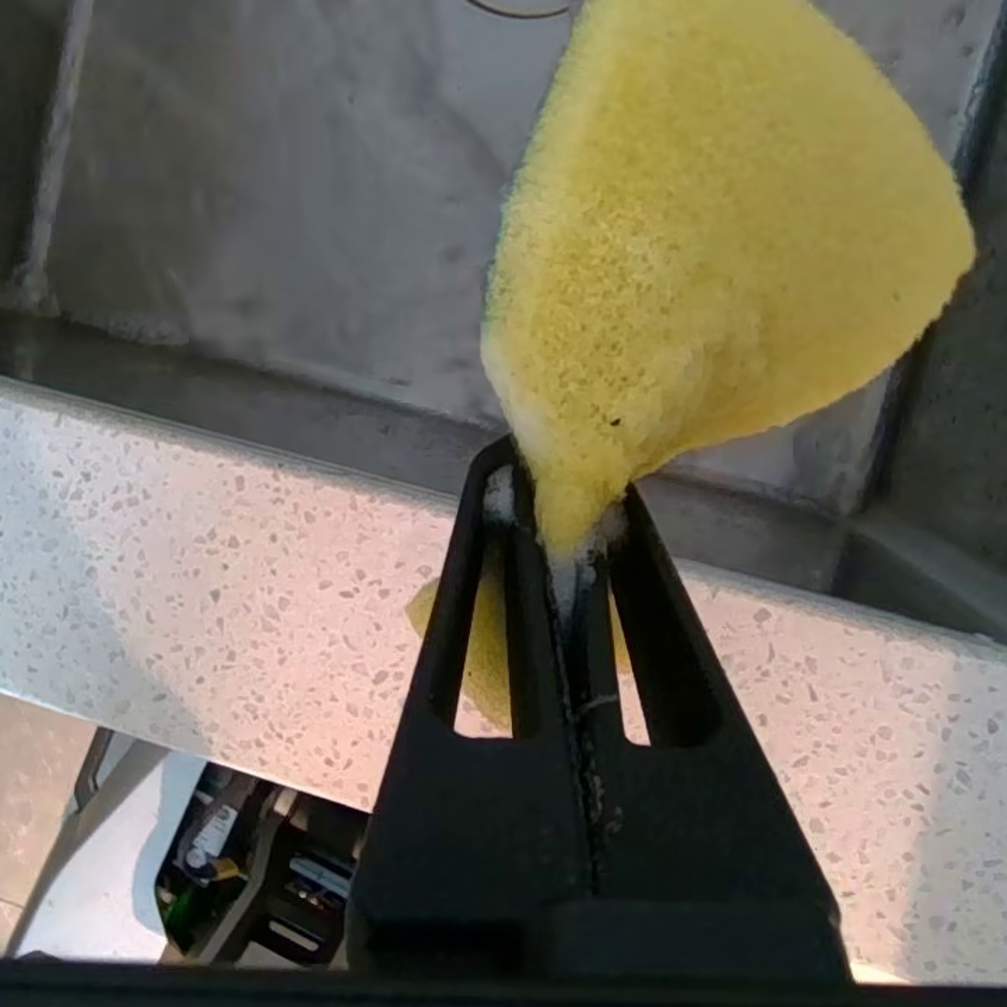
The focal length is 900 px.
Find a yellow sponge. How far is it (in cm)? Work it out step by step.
Pixel: (733, 256)
Edges: (483, 335), (894, 92)
Size in pixels = √((894 − 483)² + (335 − 92)²) = 477 px
True size ≈ 5.4 cm
Depth = focal length × true size / size in pixels = 900 × 5.4 / 477 = 10.2 cm
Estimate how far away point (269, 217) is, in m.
0.495
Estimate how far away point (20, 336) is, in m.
0.461
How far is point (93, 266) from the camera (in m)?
0.513
